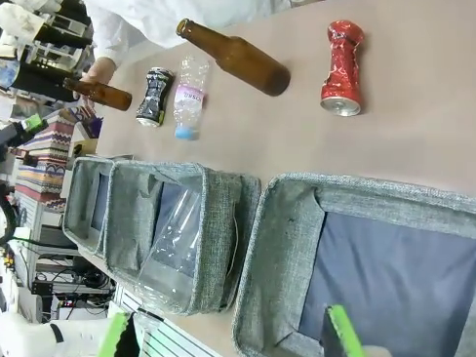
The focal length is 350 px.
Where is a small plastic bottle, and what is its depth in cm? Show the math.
Pixel: (195, 67)
Edges: (176, 95), (203, 100)
Size in pixels = sqrt((203 - 176)^2 + (100 - 95)^2) = 27 px
Actual size ≈ 5.3 cm
Depth = focal length * actual size / size in pixels = 350 * 5.3 / 27 = 68.7 cm
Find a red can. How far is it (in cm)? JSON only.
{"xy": [340, 96], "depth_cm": 39.5}
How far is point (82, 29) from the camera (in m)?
4.29
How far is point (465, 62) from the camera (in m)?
0.32
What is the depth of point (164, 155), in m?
0.75
